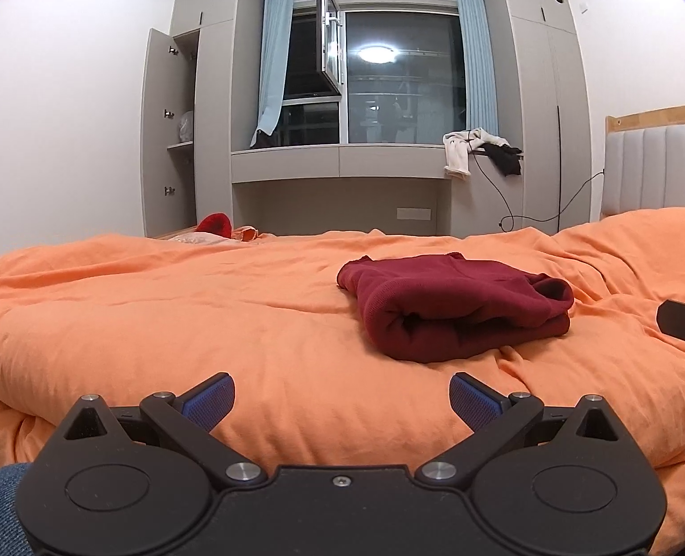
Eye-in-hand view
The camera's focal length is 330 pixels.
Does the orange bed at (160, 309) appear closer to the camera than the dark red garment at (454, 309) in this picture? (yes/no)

no

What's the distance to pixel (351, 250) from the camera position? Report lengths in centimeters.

73.1

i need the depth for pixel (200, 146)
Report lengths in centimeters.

193.0

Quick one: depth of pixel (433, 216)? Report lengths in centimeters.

238.4

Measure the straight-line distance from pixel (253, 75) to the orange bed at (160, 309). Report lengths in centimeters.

241.7

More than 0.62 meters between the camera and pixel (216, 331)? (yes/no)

no

